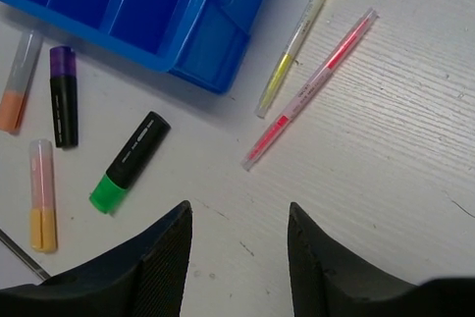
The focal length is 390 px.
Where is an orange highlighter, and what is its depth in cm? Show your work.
Location: (42, 167)
Edges: (42, 139), (43, 252)
Span in the image = √((43 - 42)² + (252 - 139)²) = 113 px
Actual span ≈ 11.8 cm
Distance from the camera = focal length · actual span / span in the image = 390 · 11.8 / 113 = 40.7 cm
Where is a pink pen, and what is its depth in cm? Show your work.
Location: (347, 44)
Edges: (244, 167), (376, 12)
Span in the image = √((376 - 244)² + (167 - 12)²) = 204 px
Actual span ≈ 15.4 cm
Distance from the camera = focal length · actual span / span in the image = 390 · 15.4 / 204 = 29.4 cm
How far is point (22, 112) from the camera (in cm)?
43.6
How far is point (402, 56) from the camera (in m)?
0.27
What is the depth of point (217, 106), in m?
0.33
